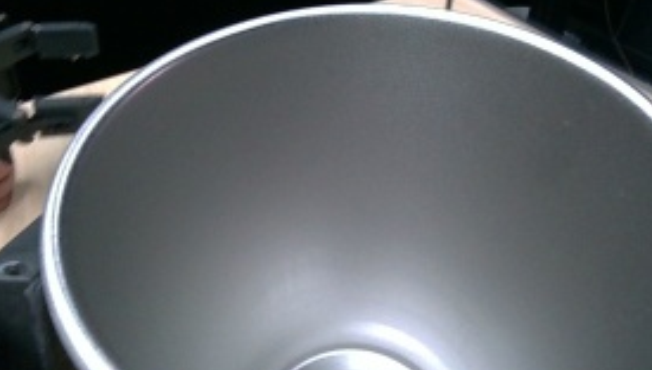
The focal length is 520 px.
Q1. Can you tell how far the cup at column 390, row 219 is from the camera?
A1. 0.103 meters

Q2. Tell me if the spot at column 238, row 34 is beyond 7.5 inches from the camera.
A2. no

